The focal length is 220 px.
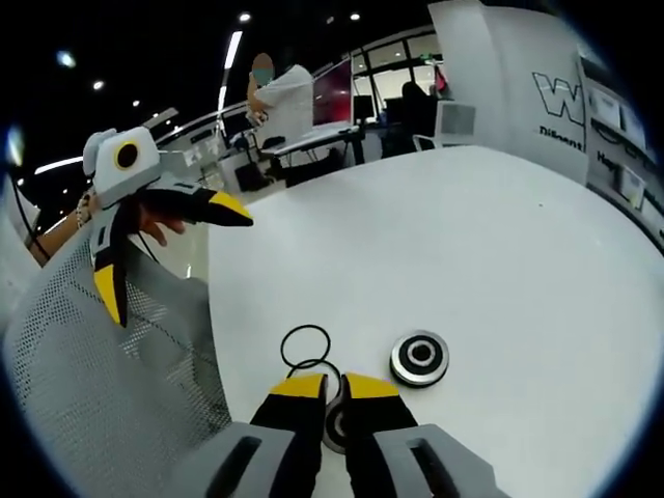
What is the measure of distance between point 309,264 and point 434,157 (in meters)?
0.597

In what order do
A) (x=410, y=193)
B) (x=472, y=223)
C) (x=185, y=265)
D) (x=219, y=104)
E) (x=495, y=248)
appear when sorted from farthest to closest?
1. (x=219, y=104)
2. (x=185, y=265)
3. (x=410, y=193)
4. (x=472, y=223)
5. (x=495, y=248)

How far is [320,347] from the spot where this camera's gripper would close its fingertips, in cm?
5.1

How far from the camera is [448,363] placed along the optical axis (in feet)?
0.416

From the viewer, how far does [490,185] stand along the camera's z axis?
381 mm

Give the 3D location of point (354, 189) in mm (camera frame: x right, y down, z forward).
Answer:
(42, -157, 438)

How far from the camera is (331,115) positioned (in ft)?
2.000

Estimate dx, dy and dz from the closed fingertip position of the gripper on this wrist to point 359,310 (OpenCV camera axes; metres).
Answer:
(0.019, -0.019, 0.071)

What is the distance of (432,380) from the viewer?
0.118m

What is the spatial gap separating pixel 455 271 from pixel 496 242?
9.5cm

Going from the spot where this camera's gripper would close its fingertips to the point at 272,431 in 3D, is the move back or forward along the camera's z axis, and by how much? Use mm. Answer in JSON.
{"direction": "back", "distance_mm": 74}

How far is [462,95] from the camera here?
1.386m

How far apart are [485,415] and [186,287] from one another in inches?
13.45

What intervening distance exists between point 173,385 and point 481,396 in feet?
0.827

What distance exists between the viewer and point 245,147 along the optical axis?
2794mm

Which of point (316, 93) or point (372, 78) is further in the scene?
point (372, 78)

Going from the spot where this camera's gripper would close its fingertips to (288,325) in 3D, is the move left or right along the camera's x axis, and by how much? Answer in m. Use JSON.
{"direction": "left", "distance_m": 0.046}

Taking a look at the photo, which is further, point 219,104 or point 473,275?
point 219,104

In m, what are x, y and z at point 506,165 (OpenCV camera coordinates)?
(0.581, -0.334, 0.512)

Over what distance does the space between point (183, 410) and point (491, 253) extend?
36.2 cm

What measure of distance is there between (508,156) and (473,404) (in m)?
0.997

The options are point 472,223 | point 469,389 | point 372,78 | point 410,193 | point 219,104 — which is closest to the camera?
point 469,389

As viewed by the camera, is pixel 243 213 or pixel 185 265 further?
pixel 185 265

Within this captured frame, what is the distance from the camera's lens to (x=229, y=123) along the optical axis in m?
2.431

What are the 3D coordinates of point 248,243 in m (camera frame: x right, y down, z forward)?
(-0.138, -0.034, 0.334)

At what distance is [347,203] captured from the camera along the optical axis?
0.382 metres

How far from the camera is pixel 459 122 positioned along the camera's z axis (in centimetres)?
125.6
